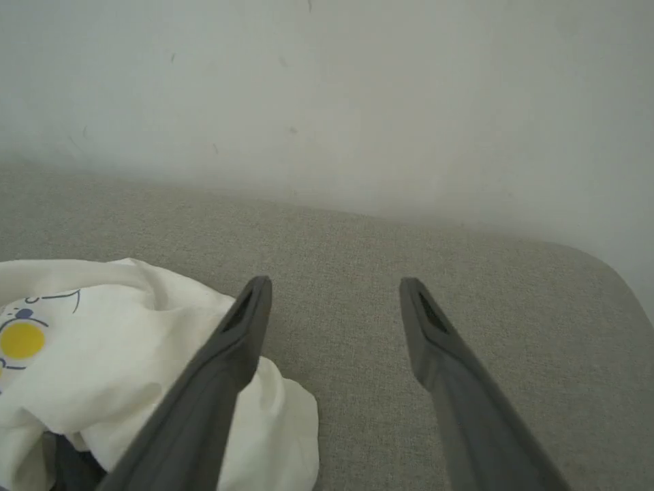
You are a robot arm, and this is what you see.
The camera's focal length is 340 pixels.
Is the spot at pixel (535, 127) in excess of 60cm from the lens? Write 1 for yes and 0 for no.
0
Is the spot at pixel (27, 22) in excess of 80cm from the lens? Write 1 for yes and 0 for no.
0
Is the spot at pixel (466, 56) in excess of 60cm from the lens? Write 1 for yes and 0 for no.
0
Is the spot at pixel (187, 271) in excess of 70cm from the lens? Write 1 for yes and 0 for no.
0
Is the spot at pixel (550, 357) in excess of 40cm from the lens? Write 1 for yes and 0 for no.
0
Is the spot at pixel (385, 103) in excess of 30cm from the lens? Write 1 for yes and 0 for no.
1
